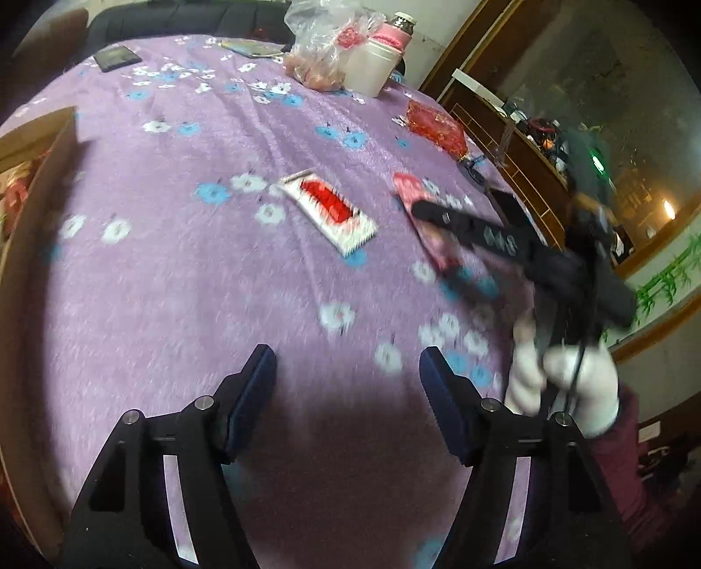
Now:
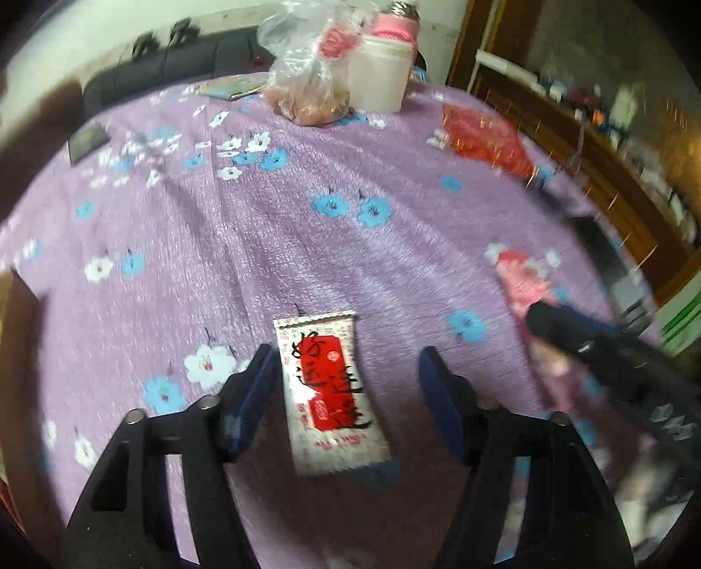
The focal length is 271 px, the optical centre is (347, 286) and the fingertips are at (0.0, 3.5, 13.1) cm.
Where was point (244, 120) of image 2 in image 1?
[268, 73]
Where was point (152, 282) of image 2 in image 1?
[208, 139]
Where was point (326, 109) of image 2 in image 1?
[327, 81]
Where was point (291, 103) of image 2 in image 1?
[305, 70]
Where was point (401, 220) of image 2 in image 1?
[370, 146]
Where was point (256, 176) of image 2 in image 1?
[280, 105]
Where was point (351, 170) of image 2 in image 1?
[344, 115]
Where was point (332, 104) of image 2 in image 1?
[333, 79]
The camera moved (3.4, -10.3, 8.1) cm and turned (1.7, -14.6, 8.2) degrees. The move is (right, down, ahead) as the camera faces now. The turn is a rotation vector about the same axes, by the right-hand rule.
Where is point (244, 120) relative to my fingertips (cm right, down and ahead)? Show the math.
Same point in image 1: (268, 73)
Lens distortion: too large to triangulate
Estimated depth: about 23.9 cm
Right of the camera: about -11.3 cm
Down from the camera: about -18.1 cm
Offset = (right, down, depth) - fingertips = (-11.3, -18.1, 23.9) - (0.0, 3.5, 13.1) = (-11.3, -21.6, 10.8) cm
Between the fingers? no
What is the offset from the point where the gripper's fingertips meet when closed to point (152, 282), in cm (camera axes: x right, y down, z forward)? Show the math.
Same point in image 1: (208, 139)
Lens distortion: noticeable, but triangulation still works here
Without the rotation = (208, 139) rotated by (-1.7, 14.6, -8.2) degrees = (271, 177)
Parallax in x = 271 - 152 = 119 px
Pixels from centre = 271 - 347 = -76 px
Depth = (focal length * move right - pixels from centre * move ahead) / parallax = (271 * 3.4 - (-76) * 8.1) / 119 = (921.4 - (-615.6)) / 119 = 1537 / 119 = 12.9 cm
Right of the camera: about -11.5 cm
Down from the camera: about -0.2 cm
Offset = (right, down, depth) - fingertips = (-11.5, -0.2, 12.9) - (0.0, 3.5, 13.1) = (-11.5, -3.7, -0.2) cm
Between the fingers? no
